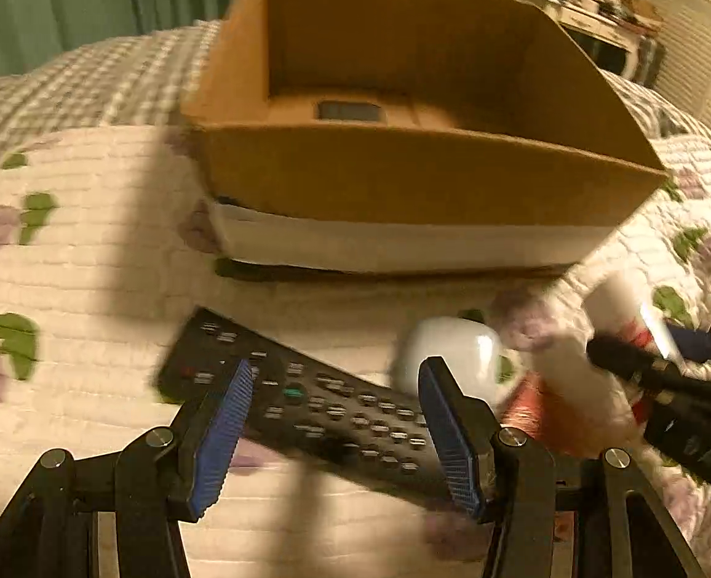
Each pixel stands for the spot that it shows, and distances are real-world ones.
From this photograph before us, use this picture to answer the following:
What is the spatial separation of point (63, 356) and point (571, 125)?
1.107 feet

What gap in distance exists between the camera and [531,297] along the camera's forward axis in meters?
0.22

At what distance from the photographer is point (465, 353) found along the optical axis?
182mm

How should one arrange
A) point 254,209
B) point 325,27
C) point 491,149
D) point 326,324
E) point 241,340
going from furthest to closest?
point 325,27 > point 326,324 > point 241,340 > point 254,209 > point 491,149

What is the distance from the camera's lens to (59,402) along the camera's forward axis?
5.40 inches

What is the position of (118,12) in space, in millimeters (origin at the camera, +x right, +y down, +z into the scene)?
(-1178, -1379, 1234)

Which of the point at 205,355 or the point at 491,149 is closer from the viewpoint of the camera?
the point at 491,149

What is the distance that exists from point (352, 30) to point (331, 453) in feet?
0.91

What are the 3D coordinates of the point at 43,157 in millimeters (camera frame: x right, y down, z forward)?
(-235, -96, 200)

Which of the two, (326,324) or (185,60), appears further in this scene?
(185,60)

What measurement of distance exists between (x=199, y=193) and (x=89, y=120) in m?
0.14

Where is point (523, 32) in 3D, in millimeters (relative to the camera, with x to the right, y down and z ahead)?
(142, -205, 234)

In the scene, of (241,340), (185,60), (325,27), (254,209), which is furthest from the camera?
(185,60)

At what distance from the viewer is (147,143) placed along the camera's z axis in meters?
0.23

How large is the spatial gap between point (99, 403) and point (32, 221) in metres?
0.14

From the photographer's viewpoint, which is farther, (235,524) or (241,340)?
(241,340)

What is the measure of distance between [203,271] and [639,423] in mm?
241

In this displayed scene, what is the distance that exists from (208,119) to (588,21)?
2.14 meters

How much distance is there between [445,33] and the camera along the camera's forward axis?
0.793ft

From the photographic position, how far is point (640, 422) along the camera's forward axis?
13.6 centimetres

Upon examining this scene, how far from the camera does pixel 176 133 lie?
0.23m

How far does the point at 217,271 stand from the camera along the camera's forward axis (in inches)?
7.71

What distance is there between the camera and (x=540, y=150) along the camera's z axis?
0.12 m
